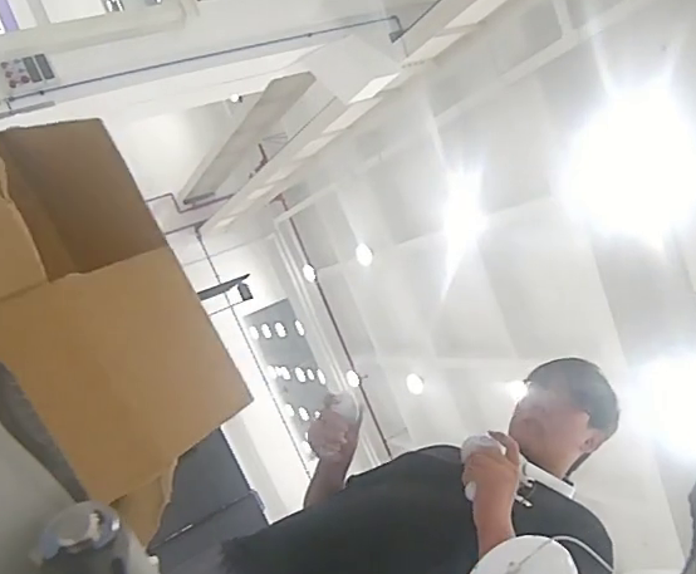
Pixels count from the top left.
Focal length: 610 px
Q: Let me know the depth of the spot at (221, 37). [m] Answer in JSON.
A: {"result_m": 6.13}
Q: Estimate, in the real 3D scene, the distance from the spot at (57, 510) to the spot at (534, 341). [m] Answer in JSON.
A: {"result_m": 6.17}
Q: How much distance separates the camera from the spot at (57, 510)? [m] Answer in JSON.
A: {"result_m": 0.09}
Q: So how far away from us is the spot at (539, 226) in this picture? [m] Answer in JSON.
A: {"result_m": 5.63}
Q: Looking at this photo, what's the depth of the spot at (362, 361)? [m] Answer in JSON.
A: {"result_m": 8.29}
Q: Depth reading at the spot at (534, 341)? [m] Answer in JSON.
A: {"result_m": 5.93}
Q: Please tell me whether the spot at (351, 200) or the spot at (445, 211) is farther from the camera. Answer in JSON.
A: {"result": "spot at (351, 200)"}
